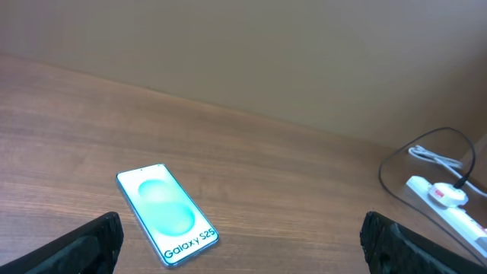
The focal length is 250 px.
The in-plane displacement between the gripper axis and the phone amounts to 3 inches left and 6 inches down.
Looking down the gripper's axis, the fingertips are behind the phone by 5 inches.
